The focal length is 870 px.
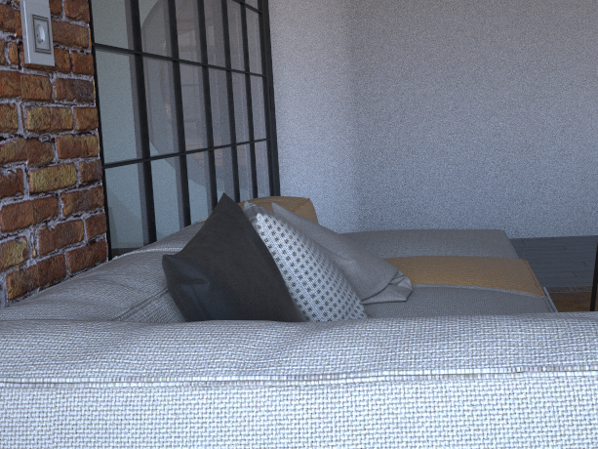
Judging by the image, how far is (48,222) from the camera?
1.90 meters

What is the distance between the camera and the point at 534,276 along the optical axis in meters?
2.87

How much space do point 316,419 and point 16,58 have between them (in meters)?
1.13

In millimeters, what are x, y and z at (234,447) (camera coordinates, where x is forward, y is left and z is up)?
(1012, 74, -257)

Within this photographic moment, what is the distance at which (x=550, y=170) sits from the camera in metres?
5.94

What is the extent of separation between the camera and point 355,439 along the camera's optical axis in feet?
3.24

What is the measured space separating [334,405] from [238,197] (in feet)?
11.2

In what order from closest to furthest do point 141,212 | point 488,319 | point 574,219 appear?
point 488,319 < point 141,212 < point 574,219

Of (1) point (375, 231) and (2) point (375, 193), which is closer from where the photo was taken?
(1) point (375, 231)

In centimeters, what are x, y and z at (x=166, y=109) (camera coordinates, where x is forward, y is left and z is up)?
(334, 51, 44)

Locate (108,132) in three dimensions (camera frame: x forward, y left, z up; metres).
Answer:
(2.77, 0.60, 0.29)

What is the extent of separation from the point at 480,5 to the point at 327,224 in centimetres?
187

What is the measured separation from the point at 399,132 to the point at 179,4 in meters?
2.81

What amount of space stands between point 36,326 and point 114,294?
0.36 meters

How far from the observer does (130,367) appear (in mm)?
1069

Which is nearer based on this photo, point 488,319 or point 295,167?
point 488,319

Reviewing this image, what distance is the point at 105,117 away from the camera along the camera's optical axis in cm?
275

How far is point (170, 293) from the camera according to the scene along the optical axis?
5.41ft

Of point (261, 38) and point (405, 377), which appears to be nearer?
point (405, 377)

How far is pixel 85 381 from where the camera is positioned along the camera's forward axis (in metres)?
1.06

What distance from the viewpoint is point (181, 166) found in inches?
138

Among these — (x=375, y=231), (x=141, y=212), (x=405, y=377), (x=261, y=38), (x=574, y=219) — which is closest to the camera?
(x=405, y=377)

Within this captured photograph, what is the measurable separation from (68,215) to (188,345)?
99cm
